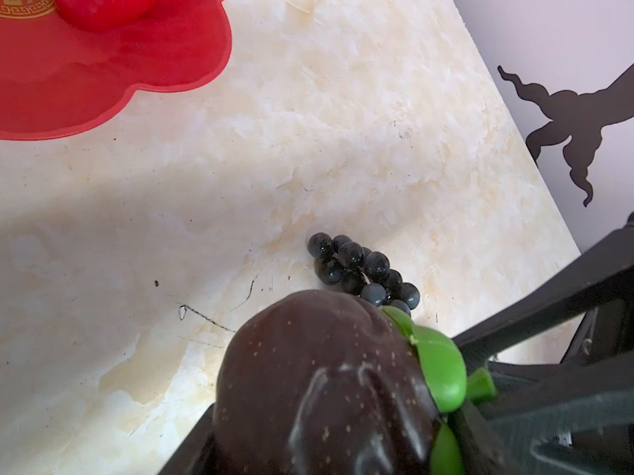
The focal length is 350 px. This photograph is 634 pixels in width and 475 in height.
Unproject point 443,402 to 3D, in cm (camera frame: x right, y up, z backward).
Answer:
(3.0, -3.6, -8.3)

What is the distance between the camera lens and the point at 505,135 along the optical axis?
0.50 metres

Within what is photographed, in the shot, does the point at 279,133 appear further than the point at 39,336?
Yes

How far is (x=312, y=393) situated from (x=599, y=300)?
0.10 meters

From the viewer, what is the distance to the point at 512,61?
552 millimetres

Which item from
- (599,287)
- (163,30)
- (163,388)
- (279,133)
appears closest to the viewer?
(599,287)

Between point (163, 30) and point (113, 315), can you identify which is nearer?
point (113, 315)

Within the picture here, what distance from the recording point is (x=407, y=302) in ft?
0.77

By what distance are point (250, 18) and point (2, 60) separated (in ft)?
0.58

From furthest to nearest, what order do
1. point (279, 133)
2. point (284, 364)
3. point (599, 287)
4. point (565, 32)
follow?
point (565, 32), point (279, 133), point (599, 287), point (284, 364)

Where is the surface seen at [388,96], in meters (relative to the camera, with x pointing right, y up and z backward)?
(0.079, 0.144, -0.374)

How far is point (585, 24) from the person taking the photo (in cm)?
47.1

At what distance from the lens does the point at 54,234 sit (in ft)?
0.61

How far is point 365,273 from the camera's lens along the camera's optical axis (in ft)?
0.83

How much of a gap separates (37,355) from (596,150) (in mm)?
673

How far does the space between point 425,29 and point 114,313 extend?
47.6 cm

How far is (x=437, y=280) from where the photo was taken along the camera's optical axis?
333mm

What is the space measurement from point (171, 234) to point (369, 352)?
0.566ft

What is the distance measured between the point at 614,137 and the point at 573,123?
0.06 m

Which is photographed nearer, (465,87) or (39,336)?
(39,336)

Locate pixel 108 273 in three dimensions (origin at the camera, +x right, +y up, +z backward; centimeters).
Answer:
(-11.1, -1.8, -19.4)

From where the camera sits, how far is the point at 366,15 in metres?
0.40

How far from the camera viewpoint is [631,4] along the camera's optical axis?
43.0 cm
